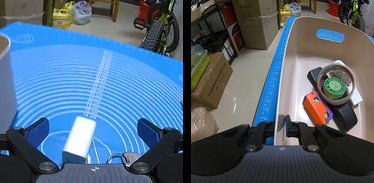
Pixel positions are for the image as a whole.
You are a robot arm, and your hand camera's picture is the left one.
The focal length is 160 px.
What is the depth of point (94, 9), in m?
2.10
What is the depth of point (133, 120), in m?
0.25
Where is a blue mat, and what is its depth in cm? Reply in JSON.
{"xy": [75, 72], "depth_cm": 32.1}
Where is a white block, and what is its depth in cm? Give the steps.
Position in the image: (80, 139)
Opposite edges: (66, 139), (90, 145)
Size in the image = sqrt((90 - 66)**2 + (145 - 139)**2) = 25 px
Actual size ~ 2.7 cm
Distance from the camera = focal length * actual size / size in the image = 160 * 2.7 / 25 = 17.3 cm
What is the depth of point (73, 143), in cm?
16.5
